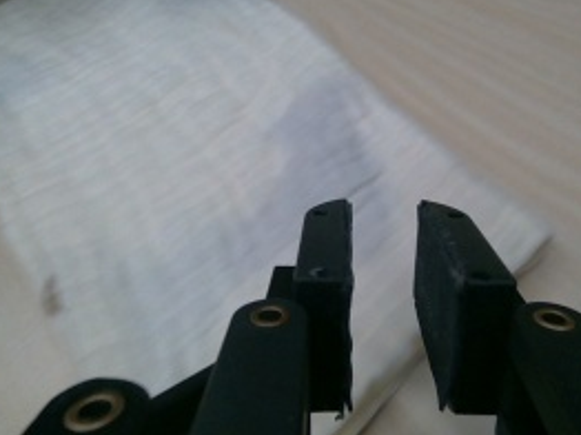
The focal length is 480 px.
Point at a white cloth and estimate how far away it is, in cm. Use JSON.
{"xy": [162, 109], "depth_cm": 21.3}
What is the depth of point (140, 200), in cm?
18.6
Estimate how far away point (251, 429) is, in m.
0.051
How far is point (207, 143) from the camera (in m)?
0.199
